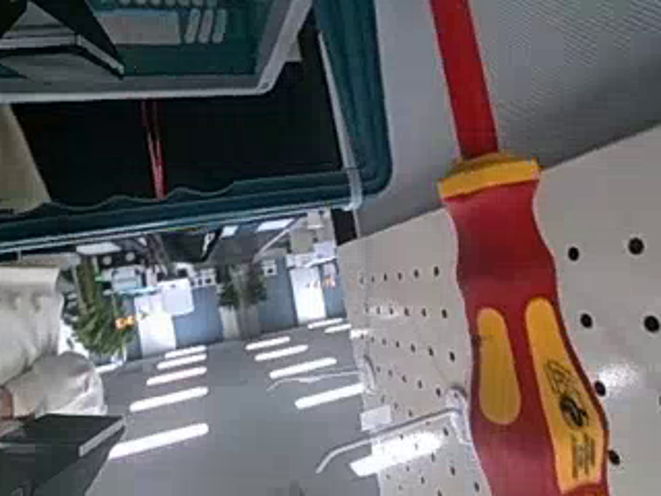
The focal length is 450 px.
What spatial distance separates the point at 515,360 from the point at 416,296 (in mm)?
235

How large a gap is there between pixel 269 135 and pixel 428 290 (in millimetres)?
1449

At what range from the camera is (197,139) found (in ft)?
5.148

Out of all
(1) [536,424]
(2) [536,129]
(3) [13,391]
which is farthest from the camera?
(3) [13,391]

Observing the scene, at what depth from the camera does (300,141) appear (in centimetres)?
169.6

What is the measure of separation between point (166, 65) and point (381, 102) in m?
0.190

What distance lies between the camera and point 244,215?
0.531ft

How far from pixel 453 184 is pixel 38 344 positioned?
92.7cm

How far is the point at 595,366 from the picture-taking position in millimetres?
184

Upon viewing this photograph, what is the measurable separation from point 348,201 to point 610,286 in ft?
0.355

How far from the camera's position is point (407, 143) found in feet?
1.203

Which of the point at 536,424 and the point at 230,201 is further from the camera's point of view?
the point at 230,201

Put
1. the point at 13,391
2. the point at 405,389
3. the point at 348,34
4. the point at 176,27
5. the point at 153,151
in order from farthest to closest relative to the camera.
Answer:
the point at 153,151
the point at 13,391
the point at 405,389
the point at 176,27
the point at 348,34

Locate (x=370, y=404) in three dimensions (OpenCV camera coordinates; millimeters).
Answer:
(42, 164, 468)

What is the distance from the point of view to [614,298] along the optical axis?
0.171 m

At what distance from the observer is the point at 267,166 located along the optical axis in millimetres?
1643

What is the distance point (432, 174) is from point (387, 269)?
0.088 metres

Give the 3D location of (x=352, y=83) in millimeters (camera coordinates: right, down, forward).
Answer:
(9, -64, 175)

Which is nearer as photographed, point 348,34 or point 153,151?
point 348,34

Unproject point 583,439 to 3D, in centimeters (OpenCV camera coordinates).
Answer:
(5.4, 4.1, 9.3)

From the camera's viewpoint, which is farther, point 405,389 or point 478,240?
point 405,389

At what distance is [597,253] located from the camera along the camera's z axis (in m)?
0.175

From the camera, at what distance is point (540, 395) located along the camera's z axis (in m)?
0.094
